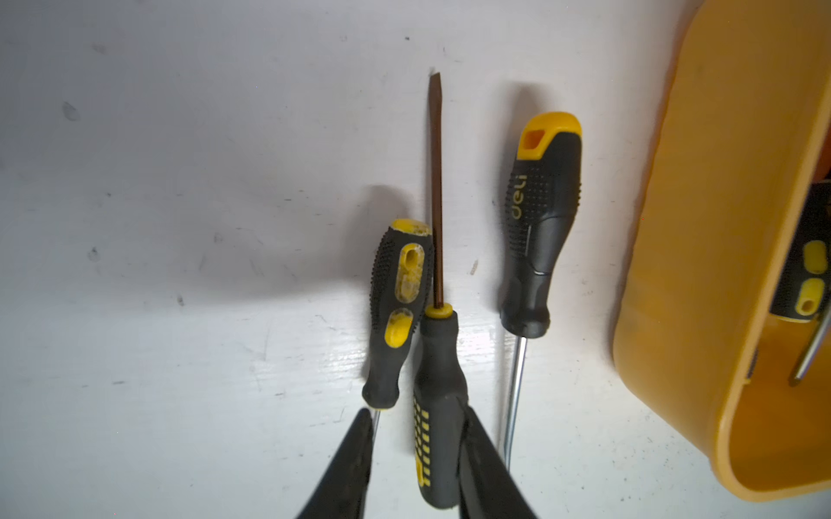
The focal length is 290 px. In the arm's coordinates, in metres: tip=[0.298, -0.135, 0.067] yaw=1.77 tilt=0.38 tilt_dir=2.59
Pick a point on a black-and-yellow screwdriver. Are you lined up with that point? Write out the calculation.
Black-and-yellow screwdriver: at (438, 368)
Where the gripper would land: (393, 360)
Offset right in the image: about 0.021 m
Offset up in the image: about -0.007 m
Image right, in the arm's axes = (cos(yaw), sin(yaw)) = (cos(1.77), sin(1.77)) = (-0.198, 0.980)
Image up, in the arm's axes = (-sin(yaw), cos(yaw)) = (-0.980, -0.198)
Move = offset right * image right + offset up * image up = 0.021 * (-0.198, 0.980) + (-0.007) * (-0.980, -0.198) = (0.003, 0.022) m
Target = tip + move = (0.298, -0.135) + (0.003, 0.022) = (0.301, -0.113) m
Distance to move = sqrt(0.003^2 + 0.022^2) = 0.022 m
Lined up (within 0.02 m)? 0.022 >= 0.02, so no
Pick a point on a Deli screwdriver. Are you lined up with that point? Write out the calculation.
Deli screwdriver: at (539, 225)
Where the gripper would land: (393, 360)
Offset right in the image: about 0.063 m
Offset up in the image: about 0.054 m
Image right, in the arm's axes = (cos(yaw), sin(yaw)) = (cos(1.77), sin(1.77)) = (-0.198, 0.980)
Image up, in the arm's axes = (-sin(yaw), cos(yaw)) = (-0.980, -0.198)
Move = offset right * image right + offset up * image up = 0.063 * (-0.198, 0.980) + 0.054 * (-0.980, -0.198) = (-0.065, 0.051) m
Target = tip + move = (0.298, -0.135) + (-0.065, 0.051) = (0.233, -0.084) m
Distance to move = sqrt((-0.065)^2 + 0.051^2) = 0.083 m
Lined up (within 0.02 m)? 0.083 >= 0.02, so no
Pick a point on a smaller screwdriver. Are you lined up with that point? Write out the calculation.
Smaller screwdriver: at (394, 305)
Where the gripper would land: (393, 360)
Offset right in the image: about 0.000 m
Offset up in the image: about 0.025 m
Image right, in the arm's axes = (cos(yaw), sin(yaw)) = (cos(1.77), sin(1.77)) = (-0.198, 0.980)
Image up, in the arm's axes = (-sin(yaw), cos(yaw)) = (-0.980, -0.198)
Move = offset right * image right + offset up * image up = 0.000 * (-0.198, 0.980) + 0.025 * (-0.980, -0.198) = (-0.025, -0.005) m
Target = tip + move = (0.298, -0.135) + (-0.025, -0.005) = (0.273, -0.140) m
Distance to move = sqrt((-0.025)^2 + (-0.005)^2) = 0.025 m
Lined up (within 0.02 m)? 0.025 >= 0.02, so no
